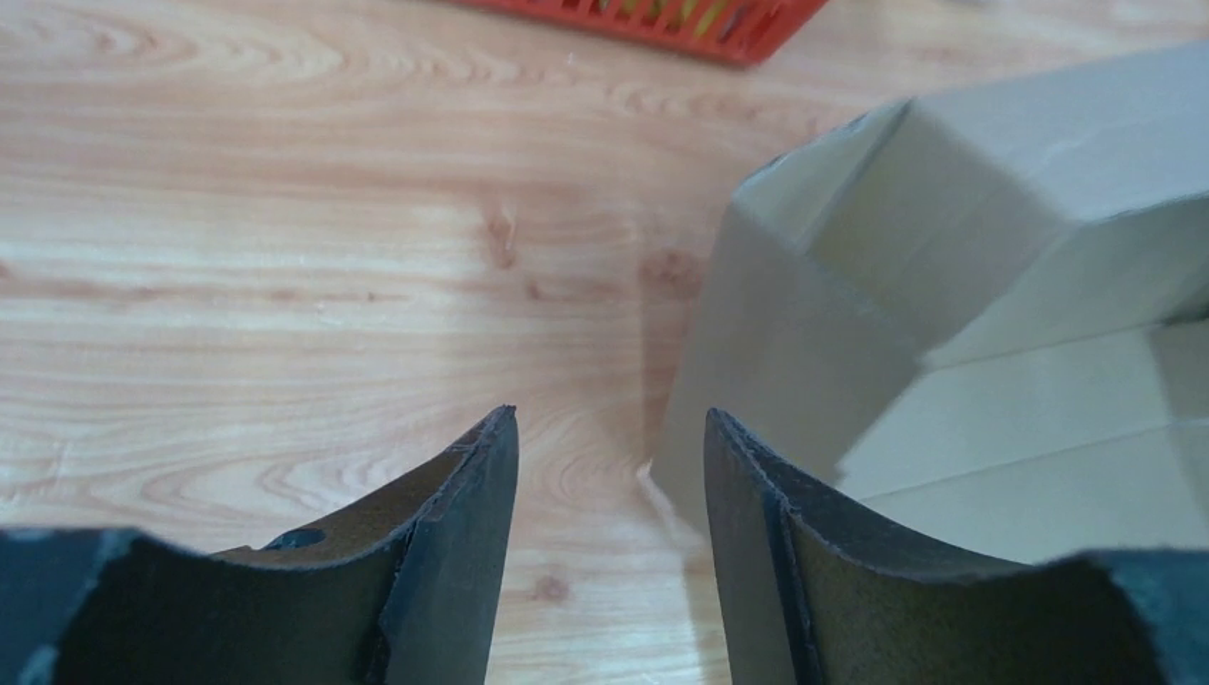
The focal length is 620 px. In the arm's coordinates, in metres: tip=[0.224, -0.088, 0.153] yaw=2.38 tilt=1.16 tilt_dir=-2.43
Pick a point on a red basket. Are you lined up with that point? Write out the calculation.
Red basket: at (732, 32)
Going straight down, the gripper lands at: (537, 465)
Error right in the image ≈ 0.093 m
Error up in the image ≈ 0.234 m
Image right, in the arm's axes = (cos(yaw), sin(yaw)) = (cos(2.38), sin(2.38)) = (-0.724, 0.690)
Image up, in the arm's axes = (-sin(yaw), cos(yaw)) = (-0.690, -0.724)
Move = error right × image right + error up × image up = 0.093 × (-0.724, 0.690) + 0.234 × (-0.690, -0.724) = (-0.229, -0.105) m
Target = tip + move = (0.224, -0.088) + (-0.229, -0.105) = (-0.005, -0.193) m
Distance to move = √((-0.229)² + (-0.105)²) = 0.252 m
Lined up (within 0.02 m)? 0.252 ≥ 0.02, so no
